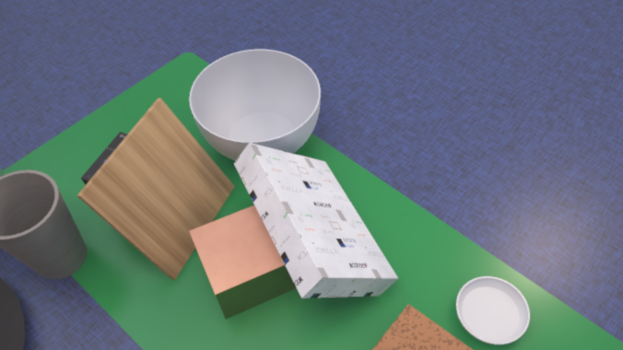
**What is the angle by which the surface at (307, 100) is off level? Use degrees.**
Roughly 66°

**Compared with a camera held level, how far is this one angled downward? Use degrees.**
Roughly 53°

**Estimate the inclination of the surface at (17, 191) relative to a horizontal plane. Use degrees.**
Roughly 83°

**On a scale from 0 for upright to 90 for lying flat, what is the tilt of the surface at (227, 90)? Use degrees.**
Roughly 24°

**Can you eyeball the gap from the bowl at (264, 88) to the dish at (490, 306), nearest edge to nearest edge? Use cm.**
Roughly 22cm

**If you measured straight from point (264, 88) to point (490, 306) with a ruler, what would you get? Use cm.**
Roughly 35cm

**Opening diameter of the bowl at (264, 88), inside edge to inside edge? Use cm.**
Roughly 13cm

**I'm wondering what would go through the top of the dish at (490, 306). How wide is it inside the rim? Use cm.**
Roughly 6cm

